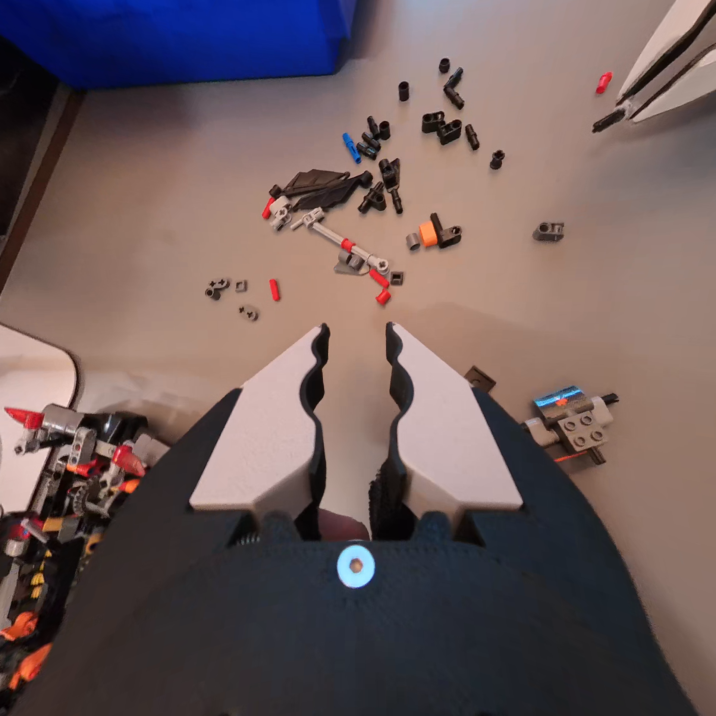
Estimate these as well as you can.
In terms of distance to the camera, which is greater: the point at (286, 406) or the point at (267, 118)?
point at (267, 118)
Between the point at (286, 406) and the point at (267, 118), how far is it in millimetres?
256
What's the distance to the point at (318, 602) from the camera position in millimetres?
45
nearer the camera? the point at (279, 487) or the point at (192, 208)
point at (279, 487)
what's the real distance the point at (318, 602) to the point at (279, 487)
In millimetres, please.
24
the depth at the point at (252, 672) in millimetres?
39
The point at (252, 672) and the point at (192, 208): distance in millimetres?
281
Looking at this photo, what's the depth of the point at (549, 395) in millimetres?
162
